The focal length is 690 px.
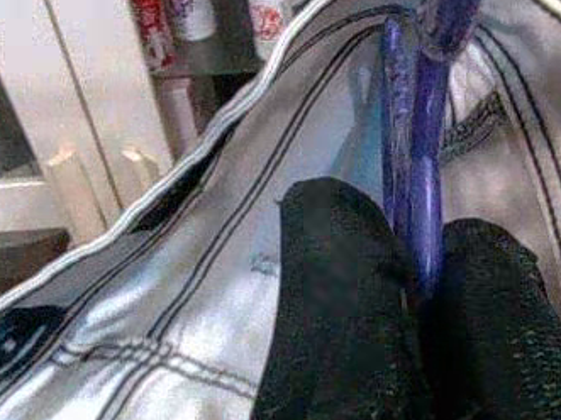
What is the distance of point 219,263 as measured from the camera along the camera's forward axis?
14.5cm

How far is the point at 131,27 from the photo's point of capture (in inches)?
22.60

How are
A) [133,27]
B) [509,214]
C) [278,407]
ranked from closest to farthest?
[278,407] < [509,214] < [133,27]

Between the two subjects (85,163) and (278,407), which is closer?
(278,407)

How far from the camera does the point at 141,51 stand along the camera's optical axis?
1.954 feet

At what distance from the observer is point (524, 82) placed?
0.118m

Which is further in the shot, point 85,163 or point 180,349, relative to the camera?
point 85,163

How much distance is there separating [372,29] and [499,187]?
0.039m

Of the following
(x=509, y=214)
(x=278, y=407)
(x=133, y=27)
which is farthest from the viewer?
(x=133, y=27)

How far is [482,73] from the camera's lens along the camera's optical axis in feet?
0.407

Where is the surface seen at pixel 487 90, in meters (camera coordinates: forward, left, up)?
(0.129, -0.040, 0.023)

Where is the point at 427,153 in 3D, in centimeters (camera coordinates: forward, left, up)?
(8.3, -1.8, 0.7)

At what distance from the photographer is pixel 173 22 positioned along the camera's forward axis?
0.647 metres

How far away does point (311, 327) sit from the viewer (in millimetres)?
65

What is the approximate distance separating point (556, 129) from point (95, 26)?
0.511 m

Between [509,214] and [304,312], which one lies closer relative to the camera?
[304,312]

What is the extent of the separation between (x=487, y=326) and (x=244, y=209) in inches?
3.21

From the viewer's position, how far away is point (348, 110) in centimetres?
13.3

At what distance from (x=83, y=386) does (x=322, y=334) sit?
0.096 meters

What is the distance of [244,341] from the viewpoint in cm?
14.9

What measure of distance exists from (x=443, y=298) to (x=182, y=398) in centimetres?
8.9

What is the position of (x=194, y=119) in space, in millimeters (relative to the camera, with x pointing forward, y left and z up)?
(690, 84, 91)
